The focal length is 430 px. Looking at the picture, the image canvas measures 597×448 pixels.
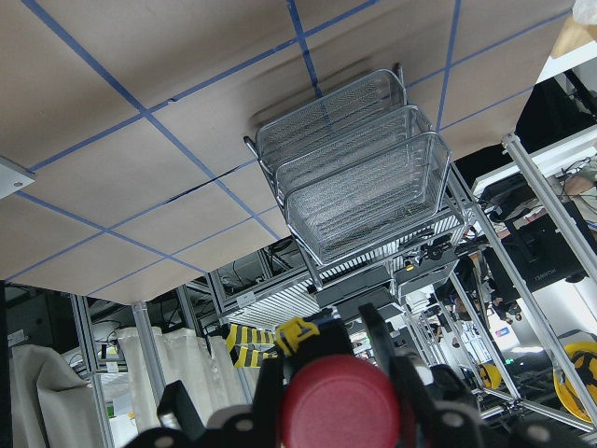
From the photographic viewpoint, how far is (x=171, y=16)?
48.6 centimetres

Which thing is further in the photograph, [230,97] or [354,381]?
[230,97]

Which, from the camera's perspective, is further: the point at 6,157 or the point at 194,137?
the point at 194,137

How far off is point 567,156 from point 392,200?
4.984 feet

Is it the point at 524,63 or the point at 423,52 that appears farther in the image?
the point at 524,63

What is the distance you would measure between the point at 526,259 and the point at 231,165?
1.792m

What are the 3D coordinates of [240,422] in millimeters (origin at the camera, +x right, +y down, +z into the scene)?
(-16, 50, 111)

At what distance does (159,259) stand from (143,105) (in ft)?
1.826

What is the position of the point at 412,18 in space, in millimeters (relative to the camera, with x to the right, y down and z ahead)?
(164, -304, 634)

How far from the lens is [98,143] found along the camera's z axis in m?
0.624

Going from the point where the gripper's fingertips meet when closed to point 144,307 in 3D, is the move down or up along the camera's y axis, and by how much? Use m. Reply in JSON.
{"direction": "down", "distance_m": 0.187}

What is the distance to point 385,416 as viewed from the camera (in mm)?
132

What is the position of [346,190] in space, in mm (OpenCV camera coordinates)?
(76, -58, 719)

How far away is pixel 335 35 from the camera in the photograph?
1.992 feet

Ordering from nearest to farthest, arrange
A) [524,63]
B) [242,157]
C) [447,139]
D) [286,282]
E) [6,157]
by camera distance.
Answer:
[6,157], [242,157], [524,63], [447,139], [286,282]

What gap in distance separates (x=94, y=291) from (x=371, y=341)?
108.5 cm

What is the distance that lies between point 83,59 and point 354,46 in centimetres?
36.7

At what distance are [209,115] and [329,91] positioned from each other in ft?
0.666

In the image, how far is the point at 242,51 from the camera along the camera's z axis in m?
0.571

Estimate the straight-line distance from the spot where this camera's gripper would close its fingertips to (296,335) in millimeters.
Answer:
22

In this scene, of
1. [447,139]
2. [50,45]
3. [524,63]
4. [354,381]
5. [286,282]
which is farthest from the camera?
[286,282]

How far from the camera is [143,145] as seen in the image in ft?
2.182

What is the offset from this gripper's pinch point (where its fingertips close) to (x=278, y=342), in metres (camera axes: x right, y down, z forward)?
(-0.021, -0.011, 0.011)

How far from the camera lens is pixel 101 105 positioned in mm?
563

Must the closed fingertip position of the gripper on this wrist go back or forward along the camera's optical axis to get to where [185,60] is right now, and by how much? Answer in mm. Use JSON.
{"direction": "forward", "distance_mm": 388}

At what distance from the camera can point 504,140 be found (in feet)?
3.919

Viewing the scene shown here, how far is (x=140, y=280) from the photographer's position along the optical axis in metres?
1.146
